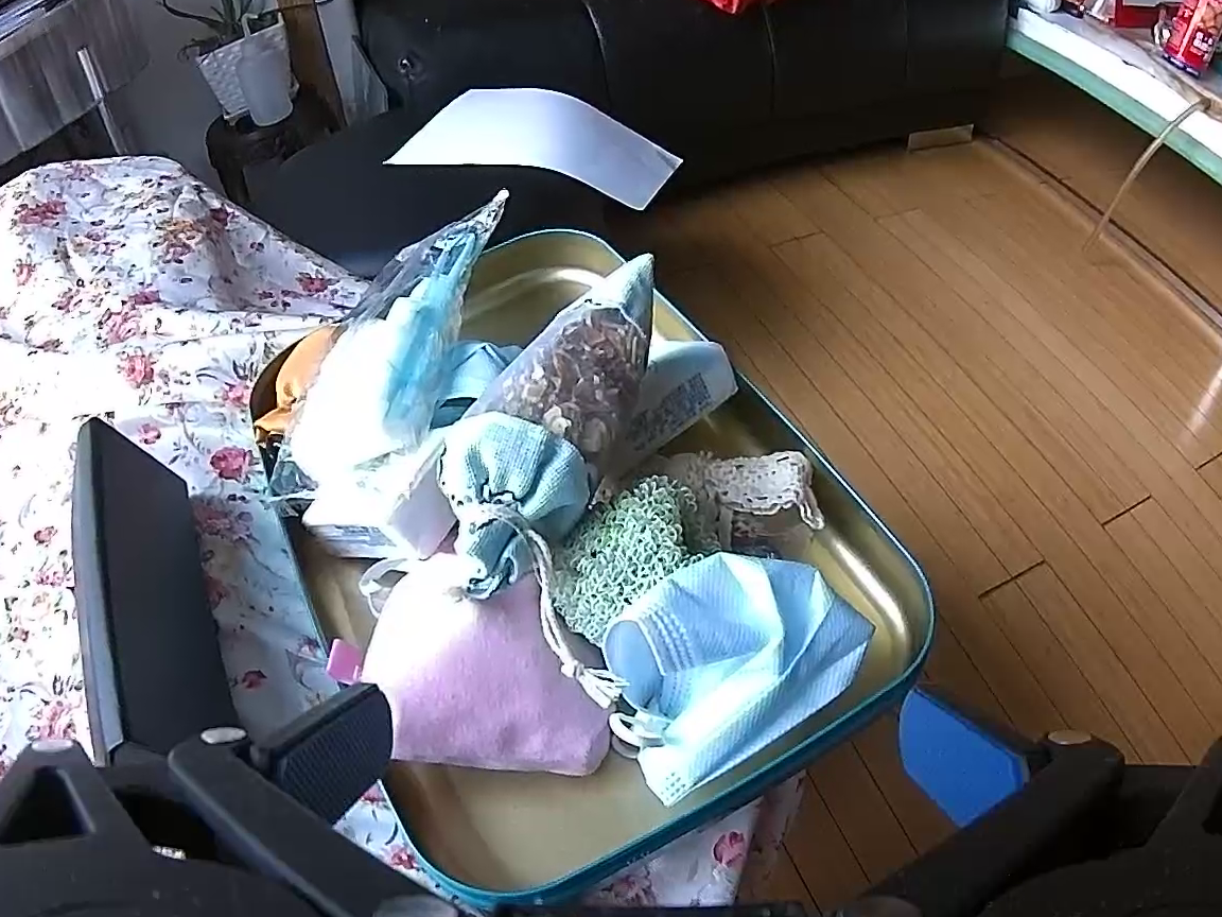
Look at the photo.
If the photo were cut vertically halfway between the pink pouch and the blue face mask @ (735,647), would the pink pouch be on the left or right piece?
left

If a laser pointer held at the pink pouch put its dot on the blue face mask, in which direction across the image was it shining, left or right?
right

